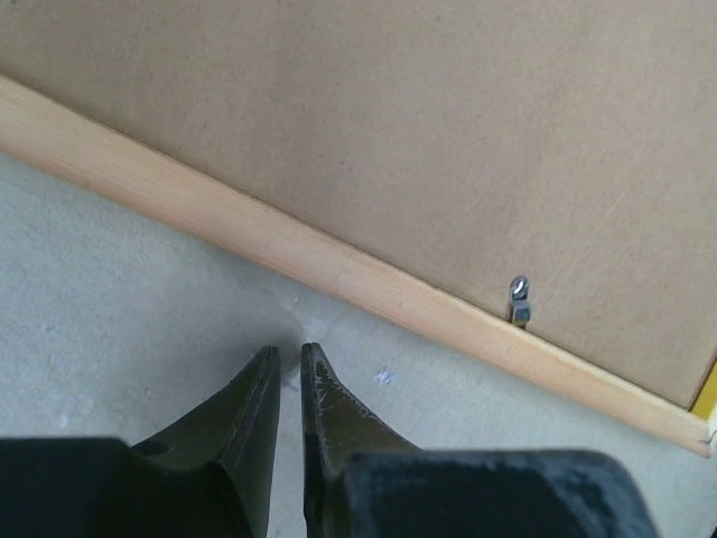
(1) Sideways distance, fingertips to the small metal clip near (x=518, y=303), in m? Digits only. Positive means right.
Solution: +0.081
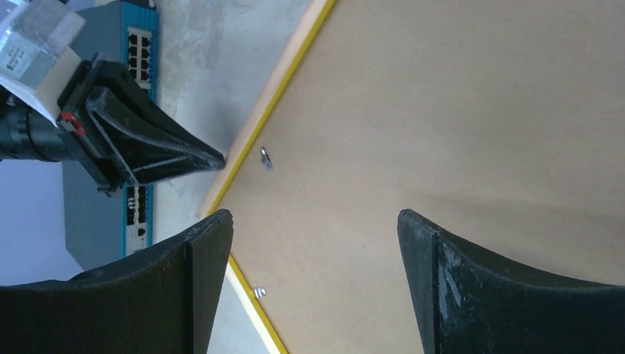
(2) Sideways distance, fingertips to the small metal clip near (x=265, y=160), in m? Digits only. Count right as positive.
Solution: -0.047
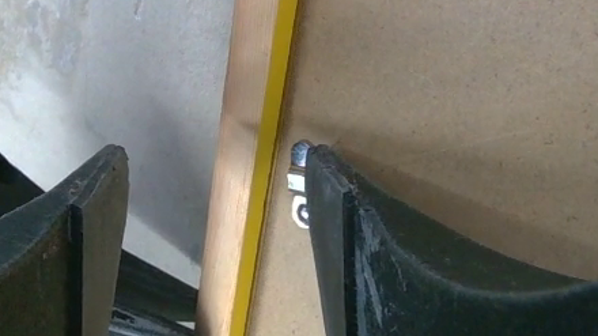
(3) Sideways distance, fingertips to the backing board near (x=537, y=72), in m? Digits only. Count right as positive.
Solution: +0.066
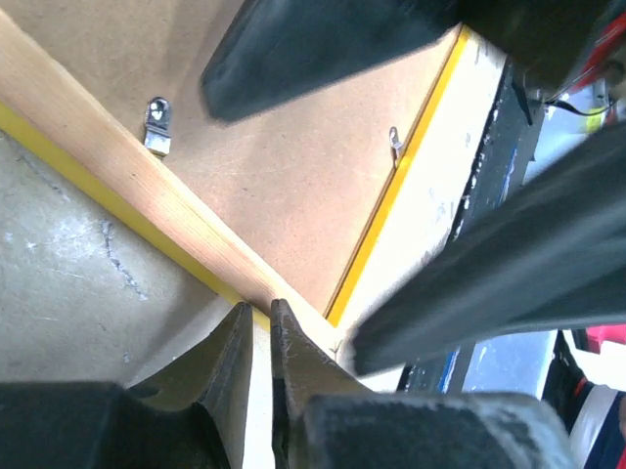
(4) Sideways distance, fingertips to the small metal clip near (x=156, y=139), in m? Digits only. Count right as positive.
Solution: -0.031
